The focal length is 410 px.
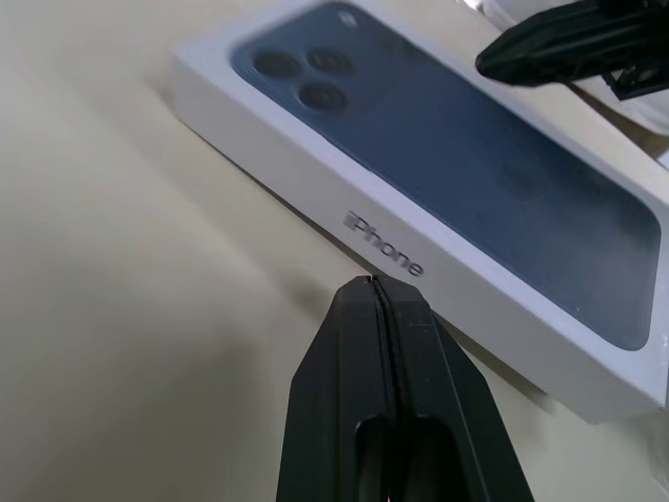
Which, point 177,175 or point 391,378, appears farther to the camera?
point 177,175

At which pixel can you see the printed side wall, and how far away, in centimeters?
[419,263], 11.0 centimeters

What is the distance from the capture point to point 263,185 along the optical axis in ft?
0.447

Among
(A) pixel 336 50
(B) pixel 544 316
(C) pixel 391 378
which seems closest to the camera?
(C) pixel 391 378

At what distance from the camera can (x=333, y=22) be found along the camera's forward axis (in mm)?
150

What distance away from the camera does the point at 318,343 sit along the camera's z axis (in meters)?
0.074

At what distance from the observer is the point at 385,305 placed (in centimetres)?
7.7

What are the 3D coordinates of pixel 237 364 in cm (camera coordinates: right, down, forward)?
(-2.3, 2.7, 9.9)

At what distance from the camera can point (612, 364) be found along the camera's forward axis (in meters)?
0.101

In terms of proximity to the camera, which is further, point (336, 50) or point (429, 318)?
point (336, 50)

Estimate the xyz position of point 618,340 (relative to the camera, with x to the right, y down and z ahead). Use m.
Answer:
(0.074, 0.023, 0.106)

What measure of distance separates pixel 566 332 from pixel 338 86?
9.4 cm

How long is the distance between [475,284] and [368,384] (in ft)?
0.181

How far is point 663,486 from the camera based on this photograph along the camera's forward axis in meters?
0.141

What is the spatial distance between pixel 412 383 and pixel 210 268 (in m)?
0.069

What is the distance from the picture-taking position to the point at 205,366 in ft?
0.313

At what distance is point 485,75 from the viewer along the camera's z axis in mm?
179

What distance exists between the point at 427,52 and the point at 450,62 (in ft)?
0.041
